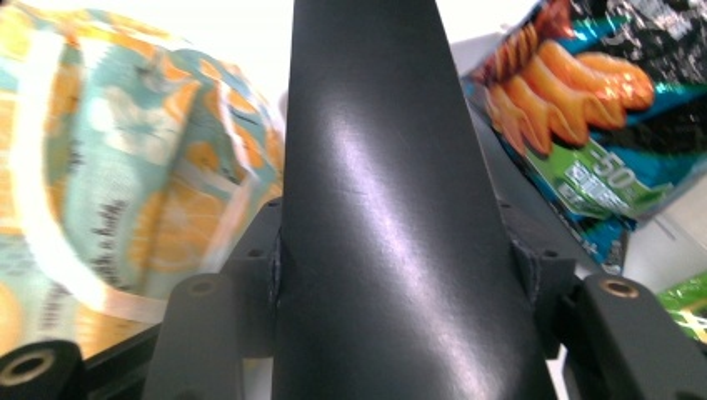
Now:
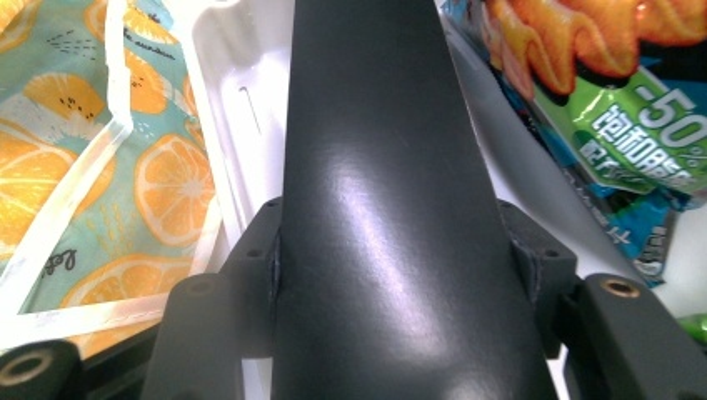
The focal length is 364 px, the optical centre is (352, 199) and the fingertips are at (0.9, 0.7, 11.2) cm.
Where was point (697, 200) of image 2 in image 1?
[641, 222]
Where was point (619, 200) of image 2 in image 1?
[587, 223]
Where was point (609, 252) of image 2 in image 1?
[585, 259]
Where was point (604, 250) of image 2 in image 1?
[581, 258]
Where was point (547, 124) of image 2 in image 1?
[535, 171]
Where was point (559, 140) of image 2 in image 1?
[544, 182]
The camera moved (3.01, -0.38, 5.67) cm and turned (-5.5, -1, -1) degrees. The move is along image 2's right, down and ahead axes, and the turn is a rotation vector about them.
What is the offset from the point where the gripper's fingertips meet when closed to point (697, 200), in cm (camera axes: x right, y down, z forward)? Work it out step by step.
Same point in image 1: (641, 222)
Lens distortion: small
Without the rotation = (641, 222) rotated by (5.5, 1, 1) degrees = (651, 192)
Parallax in x = 651 - 697 = -46 px
Pixels from centre = 651 - 352 = 299 px
Depth = (focal length · move right - pixels from centre · move ahead) / parallax = (364 · 3.01 - 299 · 5.67) / (-46) = (1095.64 - 1695.33) / (-46) = -599.69 / (-46) = 13.0 cm
Right of the camera ≈ 12.5 cm
Down from the camera ≈ 0.1 cm
Offset = (right, down, depth) - fingertips = (12.5, 0.1, 13.0) - (0.9, 0.7, 11.2) = (11.6, -0.6, 1.8) cm
Would closing now pinch that exact spot? no
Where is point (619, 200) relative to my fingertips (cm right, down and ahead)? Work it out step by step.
Same point in image 1: (587, 223)
Lens distortion: small
Without the rotation = (587, 223) rotated by (5.5, 1, 1) degrees = (595, 192)
Parallax in x = 595 - 619 = -24 px
Pixels from centre = 595 - 352 = 243 px
Depth = (focal length · move right - pixels from centre · move ahead) / parallax = (364 · 3.01 - 243 · 5.67) / (-24) = (1095.64 - 1377.81) / (-24) = -282.17 / (-24) = 11.8 cm
Right of the camera = (x - centre x) · depth / focal length = (619 - 352) · 11.8 / 364 = 8.7 cm
Down from the camera = (y - centre y) · depth / focal length = (200 - 199) · 11.8 / 364 = 0.0 cm
Offset = (right, down, depth) - fingertips = (8.7, 0.0, 11.8) - (0.9, 0.7, 11.2) = (7.8, -0.7, 0.6) cm
Would closing now pinch that exact spot? no
